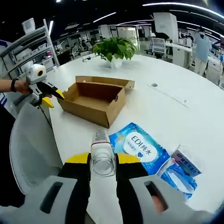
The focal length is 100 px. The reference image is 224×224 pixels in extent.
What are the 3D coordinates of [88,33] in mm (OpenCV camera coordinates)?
(-1377, -4952, 4594)

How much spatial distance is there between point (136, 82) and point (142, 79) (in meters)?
0.051

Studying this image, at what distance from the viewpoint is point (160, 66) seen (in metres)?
0.754

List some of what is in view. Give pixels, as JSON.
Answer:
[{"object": "clear bottle", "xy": [102, 159]}]

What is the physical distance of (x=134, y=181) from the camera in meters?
0.055

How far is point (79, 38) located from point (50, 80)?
5.725 meters

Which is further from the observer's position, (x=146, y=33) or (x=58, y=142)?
(x=146, y=33)

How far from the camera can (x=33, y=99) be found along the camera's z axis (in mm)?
1564

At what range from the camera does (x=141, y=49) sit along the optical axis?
4.248 metres

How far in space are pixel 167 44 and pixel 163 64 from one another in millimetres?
2607

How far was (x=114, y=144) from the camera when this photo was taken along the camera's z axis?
27.5 cm

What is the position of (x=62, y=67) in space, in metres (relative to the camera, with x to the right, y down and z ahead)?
(-0.800, -0.735, 1.345)

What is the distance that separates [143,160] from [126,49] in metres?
0.763

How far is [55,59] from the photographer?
5.975 feet

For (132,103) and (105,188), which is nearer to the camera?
(105,188)

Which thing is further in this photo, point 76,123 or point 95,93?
point 95,93

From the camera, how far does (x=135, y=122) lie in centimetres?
37.2

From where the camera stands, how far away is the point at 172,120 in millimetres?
346
